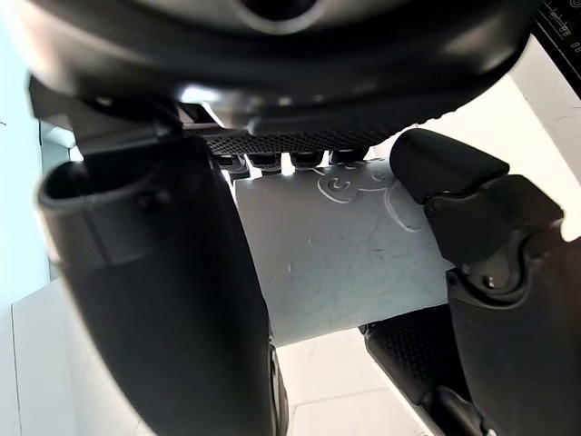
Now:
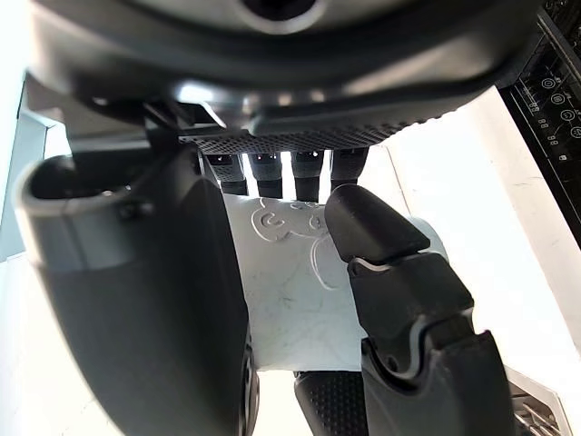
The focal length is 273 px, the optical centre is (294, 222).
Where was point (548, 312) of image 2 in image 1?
out of view
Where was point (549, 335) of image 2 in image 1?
out of view
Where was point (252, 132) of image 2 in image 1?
on the gripper
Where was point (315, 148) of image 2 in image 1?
on the gripper
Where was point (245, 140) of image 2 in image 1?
on the gripper
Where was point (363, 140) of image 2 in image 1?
on the gripper
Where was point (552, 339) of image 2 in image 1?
out of view
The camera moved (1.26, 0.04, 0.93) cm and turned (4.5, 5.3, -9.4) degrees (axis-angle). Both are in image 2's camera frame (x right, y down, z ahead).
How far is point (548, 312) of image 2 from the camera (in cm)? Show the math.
Match in image 1: out of view, so can't triangulate
Depth by eye ≈ 28.4 cm
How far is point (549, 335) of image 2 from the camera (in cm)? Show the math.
Match in image 1: out of view, so can't triangulate
Depth by eye ≈ 29.1 cm
